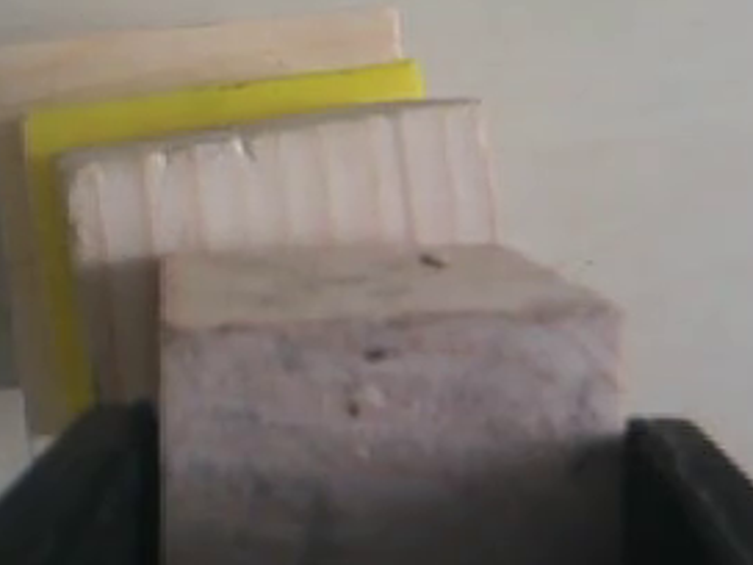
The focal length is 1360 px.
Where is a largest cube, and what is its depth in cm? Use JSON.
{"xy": [388, 422], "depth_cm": 10.9}
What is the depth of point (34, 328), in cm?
24.7
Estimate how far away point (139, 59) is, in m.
0.25
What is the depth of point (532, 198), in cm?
35.7
